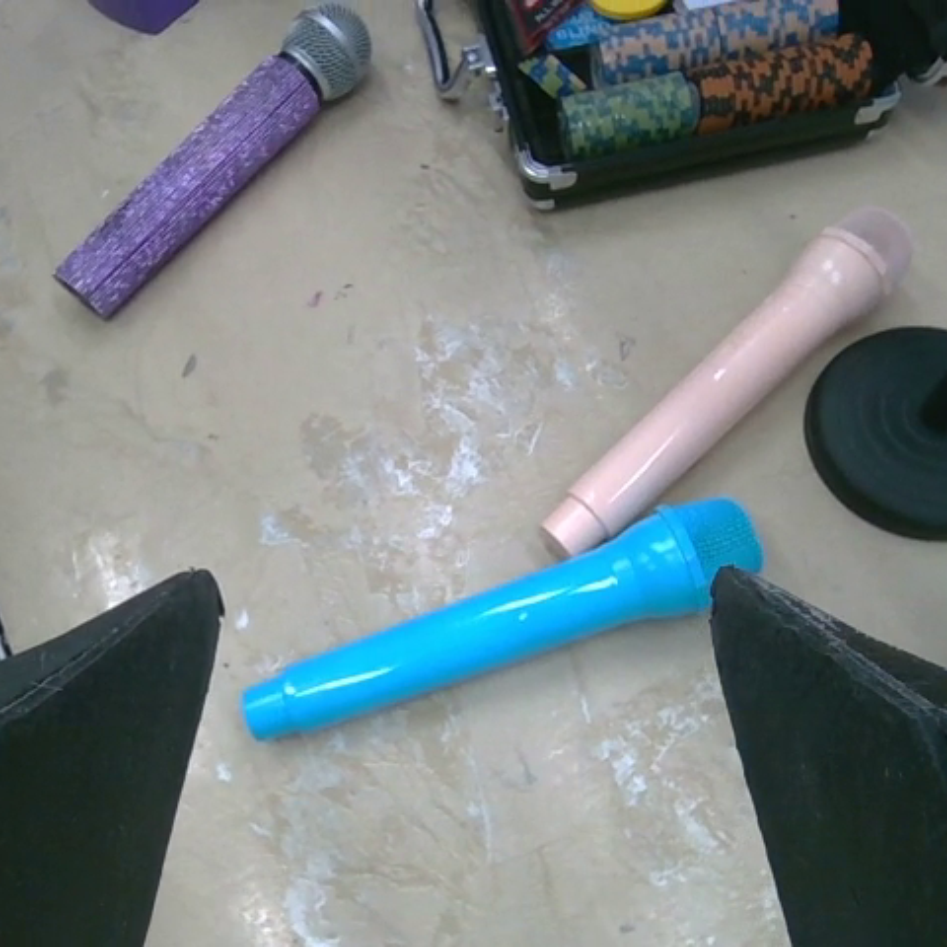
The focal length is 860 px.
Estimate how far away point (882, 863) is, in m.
0.086
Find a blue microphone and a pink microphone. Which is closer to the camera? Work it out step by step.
Blue microphone: pixel (640, 577), depth: about 36.2 cm
Pink microphone: pixel (849, 267), depth: about 40.6 cm
Compare the depths: 36.2 < 40.6
Closer to the camera: blue microphone
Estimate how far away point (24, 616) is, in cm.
42.6
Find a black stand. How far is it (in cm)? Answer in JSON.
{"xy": [924, 409], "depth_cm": 39.5}
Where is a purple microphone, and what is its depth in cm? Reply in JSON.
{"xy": [320, 64], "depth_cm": 50.0}
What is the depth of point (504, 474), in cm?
42.9
